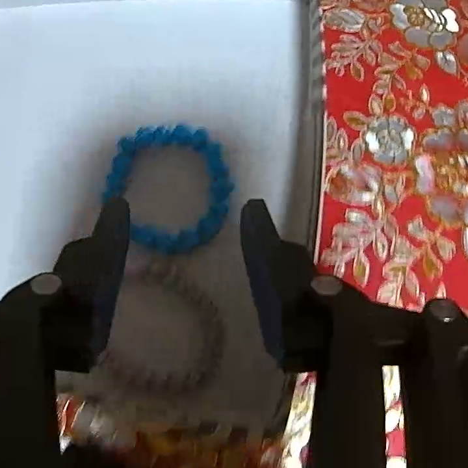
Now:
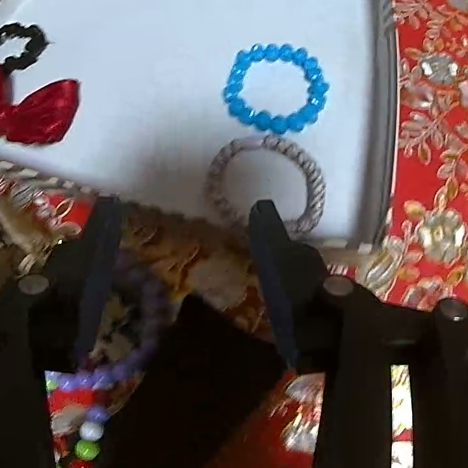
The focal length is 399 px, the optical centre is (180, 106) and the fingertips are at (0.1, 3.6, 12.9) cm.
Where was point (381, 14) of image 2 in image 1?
[309, 67]
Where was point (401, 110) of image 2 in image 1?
[326, 212]
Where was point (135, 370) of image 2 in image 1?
out of view
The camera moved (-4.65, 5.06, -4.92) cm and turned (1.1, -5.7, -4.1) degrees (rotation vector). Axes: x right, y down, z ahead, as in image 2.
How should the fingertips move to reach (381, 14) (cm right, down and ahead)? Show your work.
In image 1: (309, 67)
Lens distortion: too large to triangulate
Depth ≈ 23.1 cm
Right of the camera ≈ 13.1 cm
Down from the camera ≈ -6.0 cm
From the fingertips = (right, down, depth) − fingertips = (13.1, -6.0, 23.1) − (0.1, 3.6, 12.9) = (13.0, -9.6, 10.2) cm
Between the fingers? no
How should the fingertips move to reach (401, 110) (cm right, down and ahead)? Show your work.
In image 1: (326, 212)
Lens distortion: large, but it has little effect on this depth
With the camera's turn undone = (326, 212) rotated by (-1.1, 5.7, 4.1) degrees = (365, 237)
Parallax in y = 237 − 110 = 127 px
Pixels from centre = 237 − 106 = 131 px
Depth = (focal length × move down − pixels from centre × move ahead) ÷ parallax = (399 × 5.06 − 131 × (-4.92)) ÷ 127 = (2018.94 − (-644.52)) ÷ 127 = 2663.46 ÷ 127 = 21.0 cm
Right of the camera ≈ 13.1 cm
Down from the camera ≈ 0.2 cm
From the fingertips = (right, down, depth) − fingertips = (13.1, 0.2, 21.0) − (0.1, 3.6, 12.9) = (13.0, -3.4, 8.1) cm
Between the fingers? no
